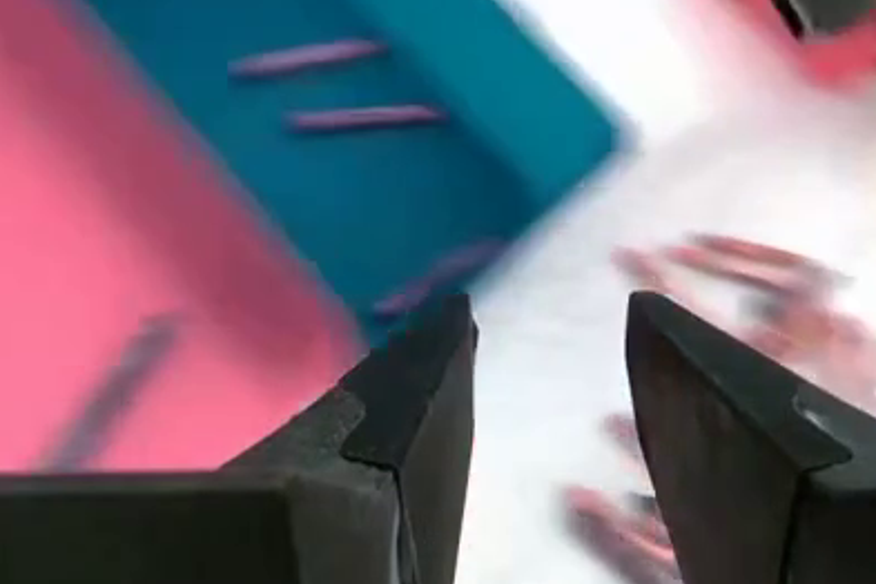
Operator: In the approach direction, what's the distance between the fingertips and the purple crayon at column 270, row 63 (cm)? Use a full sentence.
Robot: In the pointing direction, the distance still to close between the jaws and the purple crayon at column 270, row 63 is 26.1 centimetres.
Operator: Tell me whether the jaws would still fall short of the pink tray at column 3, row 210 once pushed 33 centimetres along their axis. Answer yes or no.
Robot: No
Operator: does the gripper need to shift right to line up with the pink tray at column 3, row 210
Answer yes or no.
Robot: No
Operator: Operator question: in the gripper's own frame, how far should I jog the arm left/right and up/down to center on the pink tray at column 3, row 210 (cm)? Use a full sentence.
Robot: In the tool frame, pointing the fingers straight at the pink tray at column 3, row 210 calls for a shift of 18.4 centimetres to the left and 3.5 centimetres down.
